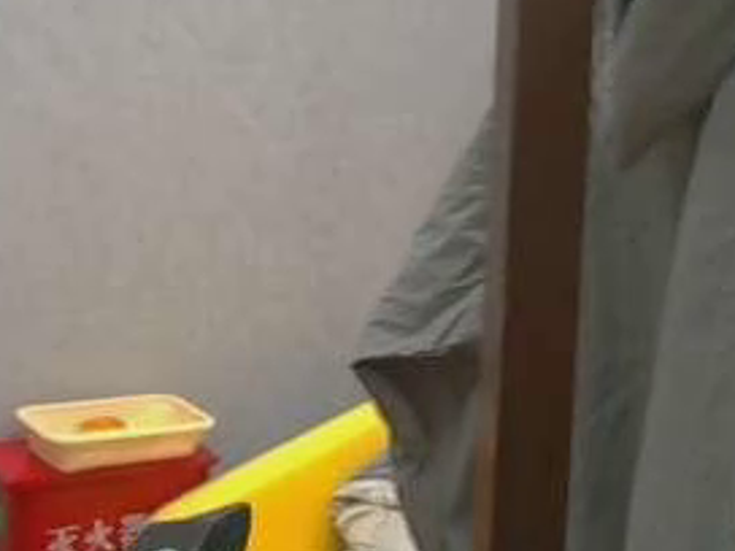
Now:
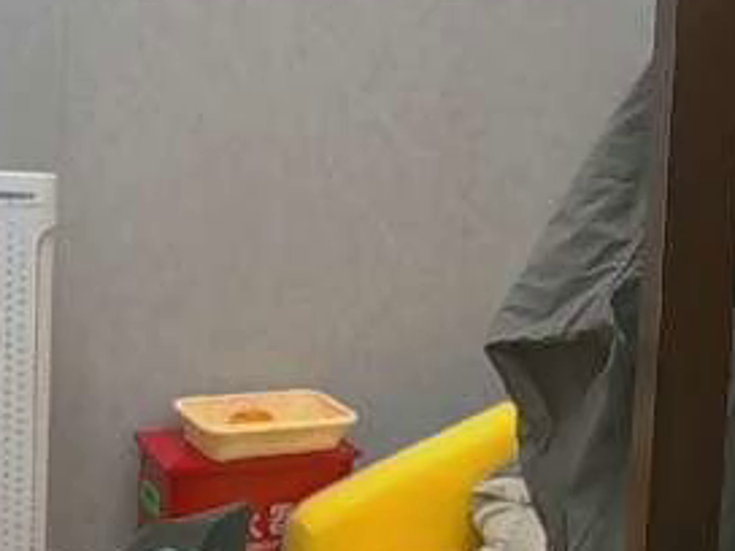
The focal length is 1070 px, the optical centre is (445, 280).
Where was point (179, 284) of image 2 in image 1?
[21, 287]
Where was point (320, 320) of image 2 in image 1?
[174, 322]
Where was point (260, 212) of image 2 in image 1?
[109, 210]
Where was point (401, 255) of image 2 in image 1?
[259, 254]
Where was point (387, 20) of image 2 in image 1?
[242, 11]
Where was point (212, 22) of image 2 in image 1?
[54, 10]
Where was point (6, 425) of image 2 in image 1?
out of view
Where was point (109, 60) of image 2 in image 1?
out of view
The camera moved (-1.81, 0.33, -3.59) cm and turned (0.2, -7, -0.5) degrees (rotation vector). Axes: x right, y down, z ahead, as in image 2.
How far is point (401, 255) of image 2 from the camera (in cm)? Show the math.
Same point in image 1: (259, 254)
Lens distortion: small
Corrected for the turn = (259, 254) rotated by (-0.2, 7, 0.5) degrees = (392, 257)
Shift in x = 392 - 401 = -9 px, too small to triangulate
Depth ≈ 214.6 cm
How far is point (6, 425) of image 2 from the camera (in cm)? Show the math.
Same point in image 1: out of view, so can't triangulate
Depth ≈ 135.2 cm
